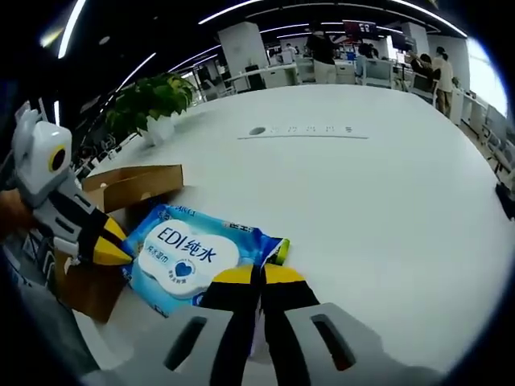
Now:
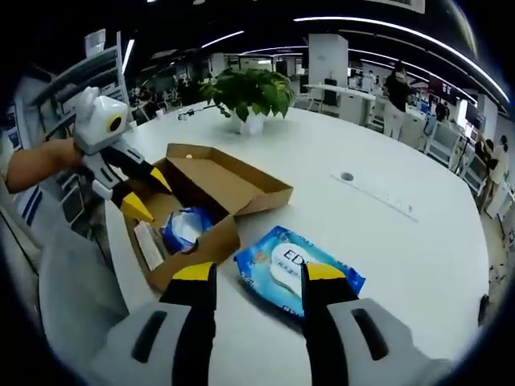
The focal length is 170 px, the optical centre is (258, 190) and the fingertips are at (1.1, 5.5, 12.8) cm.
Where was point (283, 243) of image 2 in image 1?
[163, 222]
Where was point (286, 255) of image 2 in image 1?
[160, 235]
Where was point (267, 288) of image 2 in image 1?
[141, 282]
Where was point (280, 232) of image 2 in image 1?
[161, 211]
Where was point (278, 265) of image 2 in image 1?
[147, 251]
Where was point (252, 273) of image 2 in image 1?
[132, 269]
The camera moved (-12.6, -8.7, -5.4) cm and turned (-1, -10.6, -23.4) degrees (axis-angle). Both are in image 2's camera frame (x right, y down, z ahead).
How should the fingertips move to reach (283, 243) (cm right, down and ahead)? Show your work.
In image 1: (163, 222)
Lens distortion: too large to triangulate
Depth ≈ 25.2 cm
Right of the camera ≈ 3.9 cm
Down from the camera ≈ 8.2 cm
From the fingertips = (right, down, depth) - fingertips = (3.9, 8.2, 25.2) - (1.1, 5.5, 12.8) = (2.8, 2.7, 12.4) cm
Is that point where the fingertips would close? no
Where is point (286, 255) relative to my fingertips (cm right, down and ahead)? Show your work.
In image 1: (160, 235)
Lens distortion: too large to triangulate
Depth ≈ 22.9 cm
Right of the camera ≈ 4.0 cm
Down from the camera ≈ 9.4 cm
From the fingertips = (right, down, depth) - fingertips = (4.0, 9.4, 22.9) - (1.1, 5.5, 12.8) = (2.9, 3.9, 10.1) cm
Is that point where the fingertips would close? no
